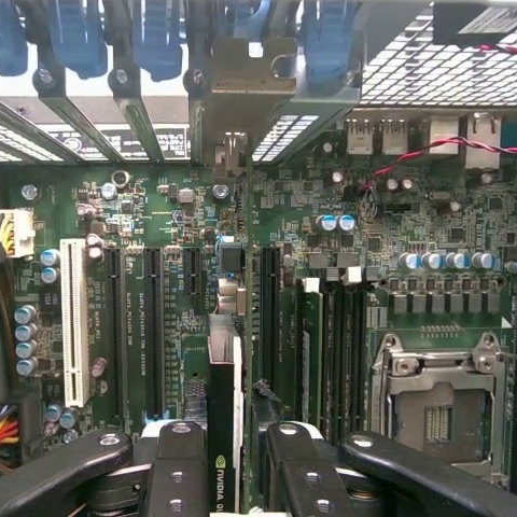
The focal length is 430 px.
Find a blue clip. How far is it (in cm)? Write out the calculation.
Position in the image: (79, 31)
Opposite edges: (51, 43), (101, 33)
Apparent size = sqrt((101 - 51)^2 + (43 - 33)^2) = 51 px
Physical size ≈ 1.2 cm
Depth = focal length * physical size / apparent size = 430 * 1.2 / 51 = 10.1 cm
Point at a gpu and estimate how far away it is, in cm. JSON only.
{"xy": [225, 394], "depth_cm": 12.6}
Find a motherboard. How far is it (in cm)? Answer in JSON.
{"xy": [187, 214], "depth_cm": 22.5}
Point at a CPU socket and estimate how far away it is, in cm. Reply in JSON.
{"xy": [439, 405], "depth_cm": 23.3}
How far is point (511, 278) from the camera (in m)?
0.232
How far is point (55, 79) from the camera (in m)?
0.113
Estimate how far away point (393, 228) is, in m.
0.228
